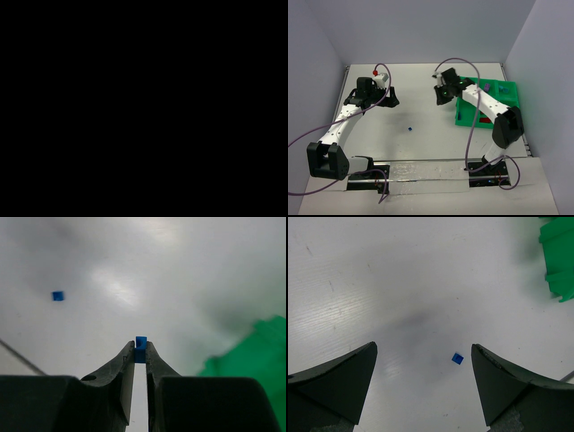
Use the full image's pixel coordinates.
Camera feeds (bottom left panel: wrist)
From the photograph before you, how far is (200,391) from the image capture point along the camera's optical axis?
0.107ft

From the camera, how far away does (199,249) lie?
239 mm

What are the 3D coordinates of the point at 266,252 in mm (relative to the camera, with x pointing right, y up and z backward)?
(153, 91, -222)

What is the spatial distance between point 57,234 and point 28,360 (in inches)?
10.48

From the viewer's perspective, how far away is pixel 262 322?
0.779ft

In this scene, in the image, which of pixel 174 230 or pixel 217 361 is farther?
pixel 217 361

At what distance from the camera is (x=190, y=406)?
0.102ft

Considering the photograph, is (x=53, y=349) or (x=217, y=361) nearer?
(x=217, y=361)

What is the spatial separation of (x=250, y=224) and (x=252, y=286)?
7.7 cm

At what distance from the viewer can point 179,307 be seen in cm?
26.8

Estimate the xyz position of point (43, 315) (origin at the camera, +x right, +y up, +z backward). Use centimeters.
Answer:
(-19.7, 1.5, -33.1)

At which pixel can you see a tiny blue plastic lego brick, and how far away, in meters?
[141, 341], 0.144 meters

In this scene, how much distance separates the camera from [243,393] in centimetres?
3.2

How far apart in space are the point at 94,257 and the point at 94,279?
0.109 ft

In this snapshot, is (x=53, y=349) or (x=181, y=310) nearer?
(x=181, y=310)

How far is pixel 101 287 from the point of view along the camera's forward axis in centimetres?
28.7

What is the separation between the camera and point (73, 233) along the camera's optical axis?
273 millimetres

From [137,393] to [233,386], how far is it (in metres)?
0.323
